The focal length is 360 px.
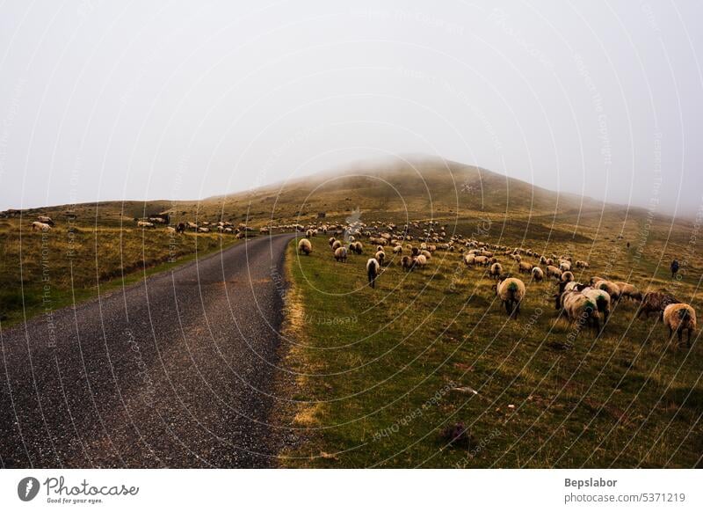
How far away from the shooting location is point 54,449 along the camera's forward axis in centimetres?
634

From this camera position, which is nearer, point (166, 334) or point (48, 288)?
point (166, 334)

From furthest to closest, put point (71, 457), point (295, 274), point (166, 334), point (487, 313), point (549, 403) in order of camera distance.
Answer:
point (295, 274)
point (487, 313)
point (166, 334)
point (549, 403)
point (71, 457)

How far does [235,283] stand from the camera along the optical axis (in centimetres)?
2266

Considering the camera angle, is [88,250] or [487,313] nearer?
[487,313]

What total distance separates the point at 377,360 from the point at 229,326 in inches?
242

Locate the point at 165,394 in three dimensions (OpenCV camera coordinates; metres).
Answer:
(-4.48, 3.33, 8.58)

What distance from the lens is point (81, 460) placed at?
20.5 feet

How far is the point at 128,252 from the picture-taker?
30469 mm

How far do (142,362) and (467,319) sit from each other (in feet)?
43.3

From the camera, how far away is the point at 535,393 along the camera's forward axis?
9.88 m

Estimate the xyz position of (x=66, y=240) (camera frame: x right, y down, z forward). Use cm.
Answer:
(-2454, -132, 3066)

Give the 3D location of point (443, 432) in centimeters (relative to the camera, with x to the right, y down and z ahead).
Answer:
(197, 378, 765)

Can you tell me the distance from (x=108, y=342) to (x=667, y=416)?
53.1ft

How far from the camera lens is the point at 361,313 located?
17.0 meters

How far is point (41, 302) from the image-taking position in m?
16.8

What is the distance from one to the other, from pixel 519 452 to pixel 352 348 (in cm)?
635

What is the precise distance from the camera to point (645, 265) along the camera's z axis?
2162 inches

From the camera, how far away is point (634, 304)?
21047 mm

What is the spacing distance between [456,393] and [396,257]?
26933mm

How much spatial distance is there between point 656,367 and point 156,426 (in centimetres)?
1485

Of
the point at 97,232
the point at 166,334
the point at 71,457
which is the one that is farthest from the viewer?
the point at 97,232
